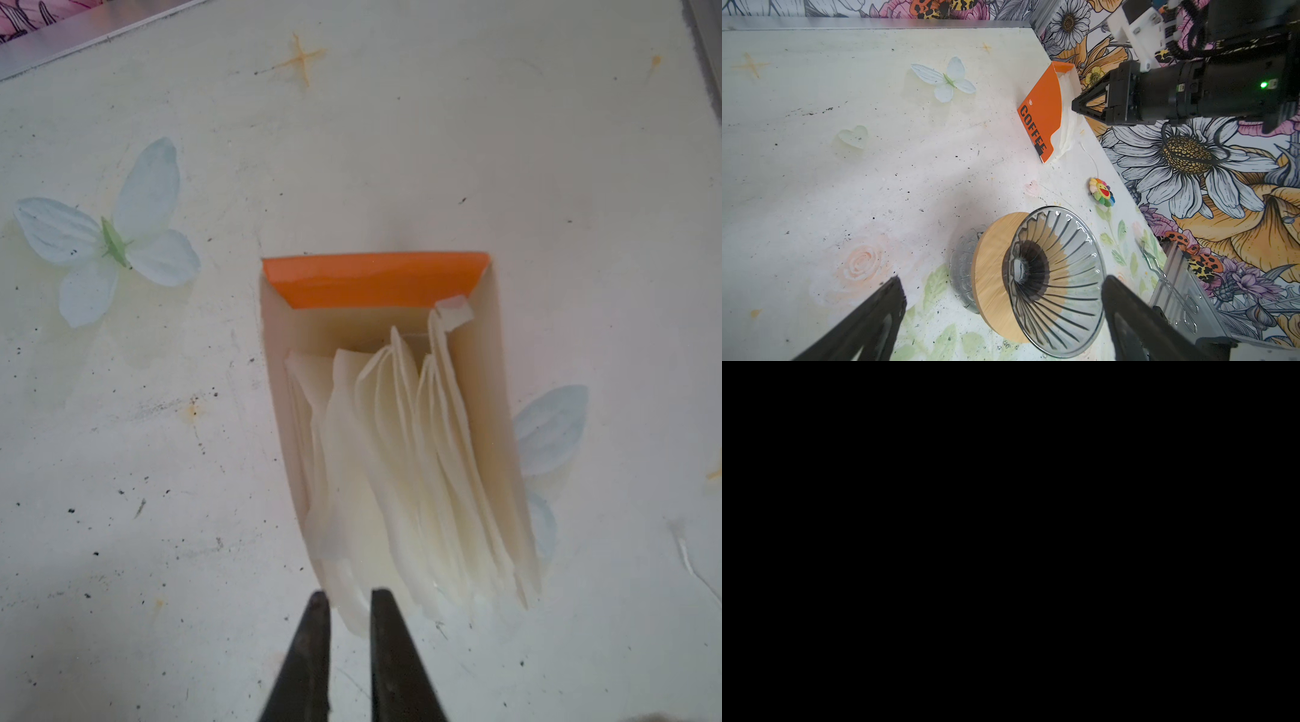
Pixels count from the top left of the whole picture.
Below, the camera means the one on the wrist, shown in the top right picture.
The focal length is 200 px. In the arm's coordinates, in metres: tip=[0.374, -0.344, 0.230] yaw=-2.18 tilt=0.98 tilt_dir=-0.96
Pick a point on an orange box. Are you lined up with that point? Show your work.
Orange box: pixel (1041, 125)
Going straight down, the gripper lands at: (928, 279)
Gap right in the image ~ 0.168 m
Gap up in the image ~ 0.251 m
Image right, in the arm's axes = (cos(yaw), sin(yaw)) = (cos(-2.18), sin(-2.18)) = (-0.572, -0.820)
Image up, in the arm's axes = (-sin(yaw), cos(yaw)) = (0.820, -0.572)
Move = gap right * image right + gap up * image up = 0.168 * (-0.572, -0.820) + 0.251 * (0.820, -0.572) = (0.110, -0.281) m
Goal = tip + move = (0.374, -0.344) + (0.110, -0.281) = (0.484, -0.625) m
Length of the move = sqrt(0.110**2 + (-0.281)**2) = 0.302 m
Lined up (within 0.02 m)? 0.302 >= 0.02, so no
